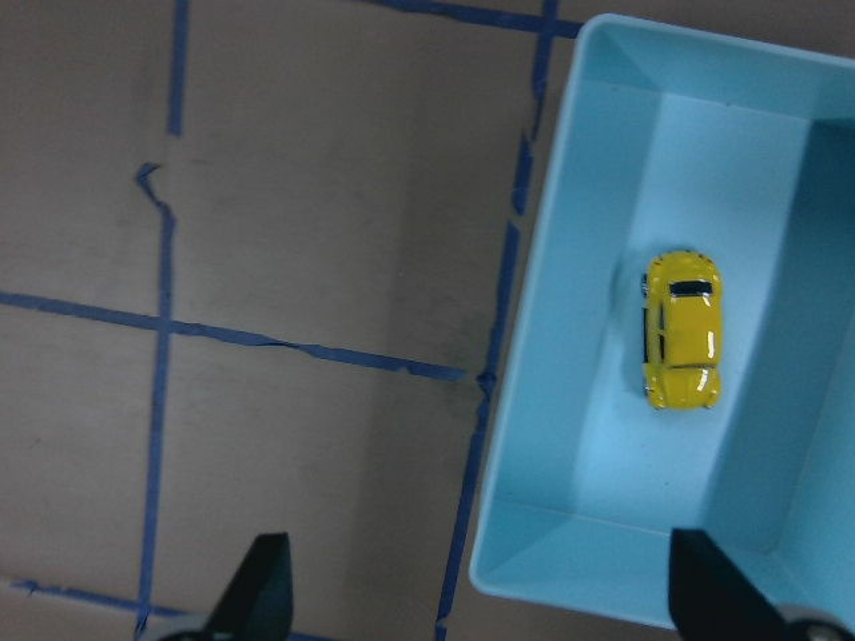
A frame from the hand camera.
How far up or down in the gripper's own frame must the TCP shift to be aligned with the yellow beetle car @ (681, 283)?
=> 6.0 centimetres up
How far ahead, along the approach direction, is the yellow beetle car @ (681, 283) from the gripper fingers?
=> 23.0 centimetres
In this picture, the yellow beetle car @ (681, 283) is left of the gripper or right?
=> right
